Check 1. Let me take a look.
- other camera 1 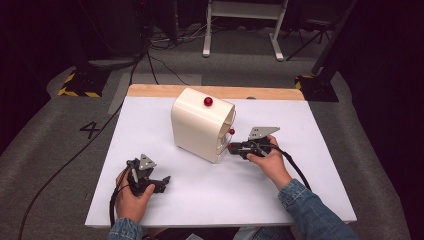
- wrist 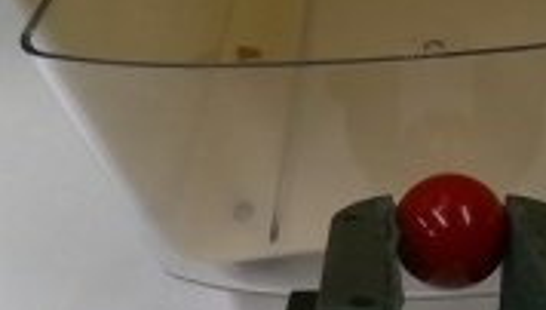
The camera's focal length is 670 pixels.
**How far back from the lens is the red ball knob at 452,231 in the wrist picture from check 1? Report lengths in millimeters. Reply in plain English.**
92 millimeters.

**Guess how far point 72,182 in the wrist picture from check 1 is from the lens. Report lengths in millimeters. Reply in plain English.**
It's roughly 207 millimeters from the lens.

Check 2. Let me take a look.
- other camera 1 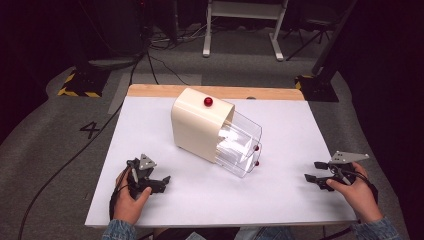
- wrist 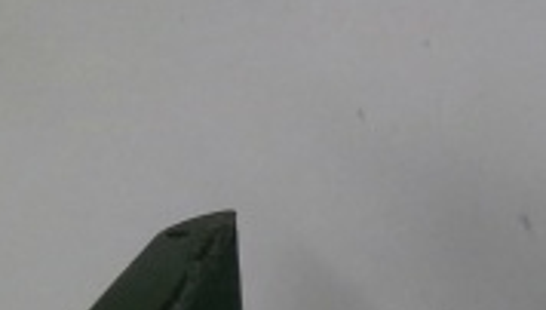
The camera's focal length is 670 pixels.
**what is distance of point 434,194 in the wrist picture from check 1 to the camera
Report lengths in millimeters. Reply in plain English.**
Estimated at 95 millimeters.

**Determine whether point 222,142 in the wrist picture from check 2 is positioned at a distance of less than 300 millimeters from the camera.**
yes

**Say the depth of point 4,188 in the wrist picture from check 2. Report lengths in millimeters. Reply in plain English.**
About 178 millimeters from the camera.

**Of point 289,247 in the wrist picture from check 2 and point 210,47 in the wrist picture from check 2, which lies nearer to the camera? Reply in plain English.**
Point 289,247 in the wrist picture from check 2, I think.

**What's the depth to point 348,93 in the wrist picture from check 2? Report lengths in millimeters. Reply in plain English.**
Depth: 170 millimeters.

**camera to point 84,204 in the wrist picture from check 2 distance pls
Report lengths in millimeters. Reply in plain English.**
I'd estimate 169 millimeters.

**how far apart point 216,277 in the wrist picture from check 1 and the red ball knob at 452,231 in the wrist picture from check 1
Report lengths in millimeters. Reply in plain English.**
It comes to 84 millimeters.

